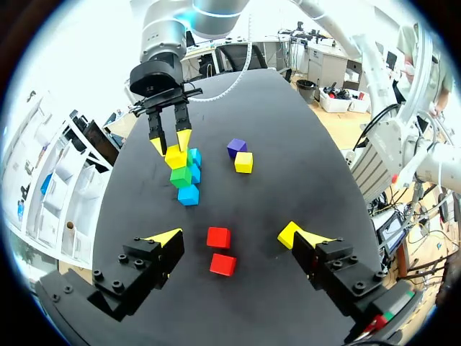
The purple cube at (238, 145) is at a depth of 312 mm.
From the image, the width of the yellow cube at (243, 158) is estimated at 34 mm.
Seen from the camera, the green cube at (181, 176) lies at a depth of 252 mm.
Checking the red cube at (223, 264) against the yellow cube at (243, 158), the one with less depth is the red cube.
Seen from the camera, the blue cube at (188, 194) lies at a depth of 266 mm.
